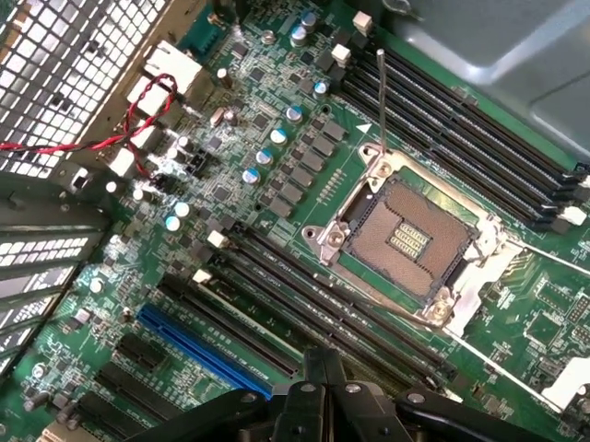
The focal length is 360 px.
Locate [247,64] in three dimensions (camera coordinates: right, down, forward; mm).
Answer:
(-26, -90, 203)

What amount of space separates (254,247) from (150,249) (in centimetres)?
5.9

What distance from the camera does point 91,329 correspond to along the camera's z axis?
20.5cm

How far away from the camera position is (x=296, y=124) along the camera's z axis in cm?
20.3

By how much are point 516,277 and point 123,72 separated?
0.230 metres

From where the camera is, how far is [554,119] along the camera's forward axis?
0.187 meters

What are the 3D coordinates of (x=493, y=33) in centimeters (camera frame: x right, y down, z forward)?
(9.2, -8.9, 16.6)

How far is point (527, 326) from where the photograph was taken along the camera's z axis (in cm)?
20.2

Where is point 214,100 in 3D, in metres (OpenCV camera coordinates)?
(-0.045, -0.070, 0.203)

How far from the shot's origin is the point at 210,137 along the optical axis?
0.668 feet

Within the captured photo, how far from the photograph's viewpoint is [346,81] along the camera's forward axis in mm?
202

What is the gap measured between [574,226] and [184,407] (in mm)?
243

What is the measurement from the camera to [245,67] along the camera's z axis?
8.00 inches

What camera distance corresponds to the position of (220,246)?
186 millimetres

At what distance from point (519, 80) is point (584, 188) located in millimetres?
65

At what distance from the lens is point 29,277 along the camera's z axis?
0.553 feet

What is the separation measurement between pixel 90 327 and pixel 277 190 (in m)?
0.132

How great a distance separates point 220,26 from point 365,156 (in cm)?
10.8
